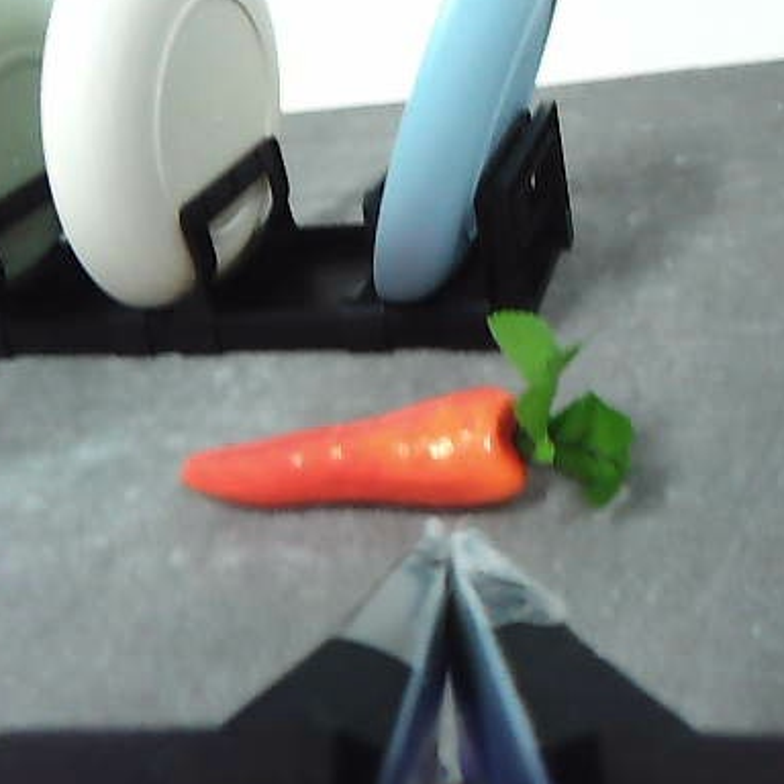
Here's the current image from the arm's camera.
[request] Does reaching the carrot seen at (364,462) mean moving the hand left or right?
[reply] left
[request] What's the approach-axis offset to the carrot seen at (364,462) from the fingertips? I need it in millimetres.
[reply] 181
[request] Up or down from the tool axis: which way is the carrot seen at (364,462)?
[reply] down
